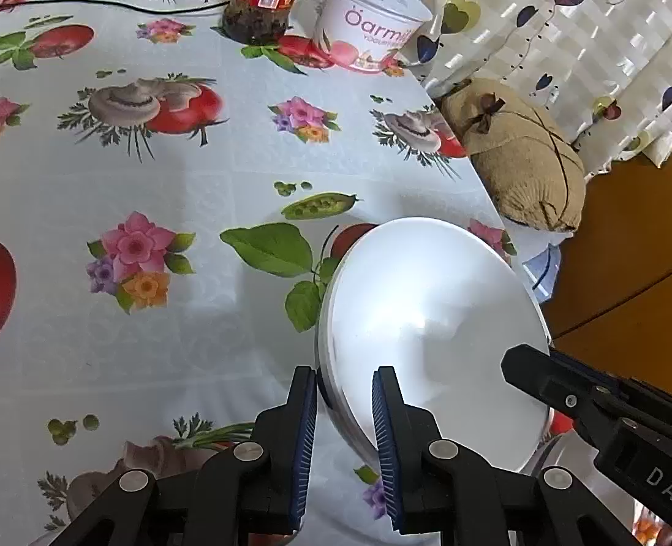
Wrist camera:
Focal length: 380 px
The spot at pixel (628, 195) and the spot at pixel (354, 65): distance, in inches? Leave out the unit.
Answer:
28.9
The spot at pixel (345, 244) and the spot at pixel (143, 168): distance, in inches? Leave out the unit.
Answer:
5.2
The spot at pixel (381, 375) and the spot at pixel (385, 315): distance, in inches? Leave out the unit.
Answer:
2.2
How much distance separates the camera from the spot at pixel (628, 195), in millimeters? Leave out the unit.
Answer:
665
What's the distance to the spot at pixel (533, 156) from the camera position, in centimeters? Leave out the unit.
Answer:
48.1
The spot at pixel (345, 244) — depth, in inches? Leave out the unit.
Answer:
9.0
